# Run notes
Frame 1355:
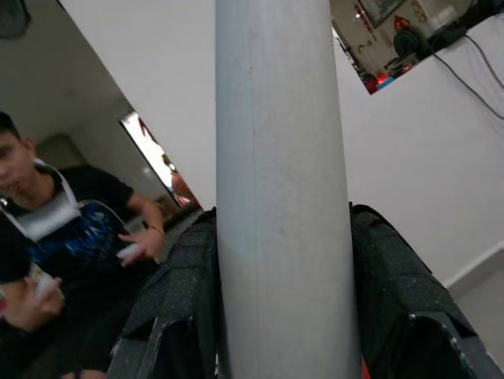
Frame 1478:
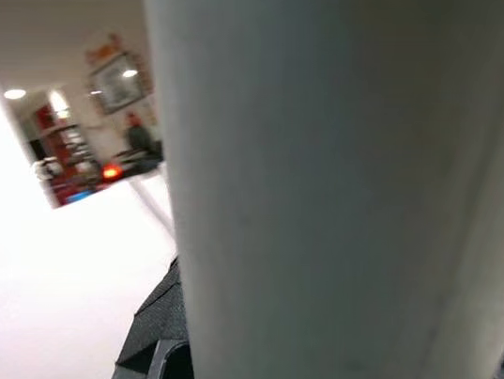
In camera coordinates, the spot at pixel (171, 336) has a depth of 6.6 centimeters.
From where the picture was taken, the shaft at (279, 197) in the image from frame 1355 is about 7.0 centimeters away.
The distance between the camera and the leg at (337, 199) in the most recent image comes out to 4.4 centimeters.
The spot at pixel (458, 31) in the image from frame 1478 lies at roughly 3.8 centimeters from the camera.
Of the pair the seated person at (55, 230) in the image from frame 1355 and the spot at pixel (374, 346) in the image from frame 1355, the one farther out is the seated person at (55, 230) in the image from frame 1355.
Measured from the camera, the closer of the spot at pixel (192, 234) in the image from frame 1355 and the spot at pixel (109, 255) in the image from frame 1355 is the spot at pixel (192, 234) in the image from frame 1355.
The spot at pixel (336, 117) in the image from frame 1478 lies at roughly 4.1 centimeters from the camera.
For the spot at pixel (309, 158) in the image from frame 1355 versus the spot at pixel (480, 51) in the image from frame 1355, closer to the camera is the spot at pixel (309, 158) in the image from frame 1355.
